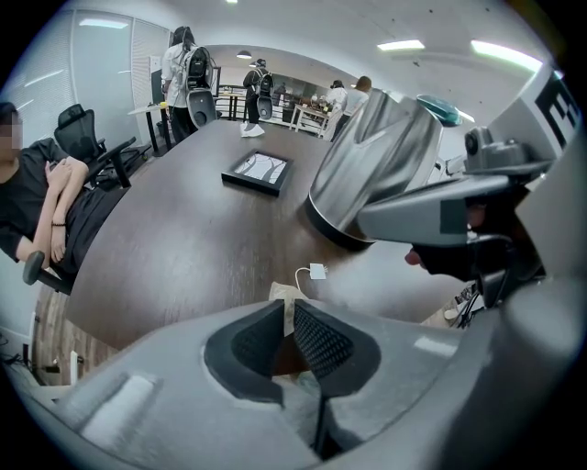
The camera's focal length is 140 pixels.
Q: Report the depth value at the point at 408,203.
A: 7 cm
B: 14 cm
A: A
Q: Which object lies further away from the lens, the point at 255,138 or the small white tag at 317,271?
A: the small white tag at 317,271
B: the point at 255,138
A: B
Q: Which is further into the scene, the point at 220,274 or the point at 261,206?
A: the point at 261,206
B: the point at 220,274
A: A
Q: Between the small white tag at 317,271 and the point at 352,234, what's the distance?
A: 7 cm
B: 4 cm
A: A
